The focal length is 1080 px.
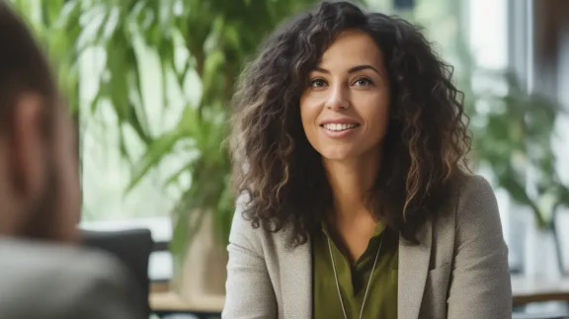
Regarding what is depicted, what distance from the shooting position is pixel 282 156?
2.40 meters

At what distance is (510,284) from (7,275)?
5.40ft

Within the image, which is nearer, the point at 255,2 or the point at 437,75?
the point at 437,75

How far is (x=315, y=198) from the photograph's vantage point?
94.1 inches

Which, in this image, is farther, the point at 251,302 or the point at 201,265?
the point at 201,265

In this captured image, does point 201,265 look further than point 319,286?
Yes

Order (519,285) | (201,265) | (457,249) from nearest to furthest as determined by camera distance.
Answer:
(457,249)
(201,265)
(519,285)

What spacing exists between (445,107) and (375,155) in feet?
0.62

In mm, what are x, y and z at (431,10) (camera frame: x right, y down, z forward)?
(932, -947, 6841)

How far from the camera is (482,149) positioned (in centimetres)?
599

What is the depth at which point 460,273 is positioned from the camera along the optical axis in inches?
88.2

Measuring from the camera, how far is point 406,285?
2241 mm

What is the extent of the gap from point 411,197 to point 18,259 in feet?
5.10

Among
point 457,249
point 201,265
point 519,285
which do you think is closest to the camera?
point 457,249

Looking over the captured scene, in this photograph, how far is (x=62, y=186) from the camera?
3.18 feet

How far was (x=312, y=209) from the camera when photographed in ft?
7.77

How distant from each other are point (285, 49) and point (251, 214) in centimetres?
37

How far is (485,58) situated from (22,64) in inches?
252

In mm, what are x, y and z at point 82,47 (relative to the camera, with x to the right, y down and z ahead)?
(-652, -361, 3515)

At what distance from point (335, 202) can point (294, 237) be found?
0.14 metres

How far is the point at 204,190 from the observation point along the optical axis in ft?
11.3

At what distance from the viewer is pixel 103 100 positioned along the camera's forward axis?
3538mm

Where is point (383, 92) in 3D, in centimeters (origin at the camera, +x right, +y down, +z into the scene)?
(22, -15, 236)
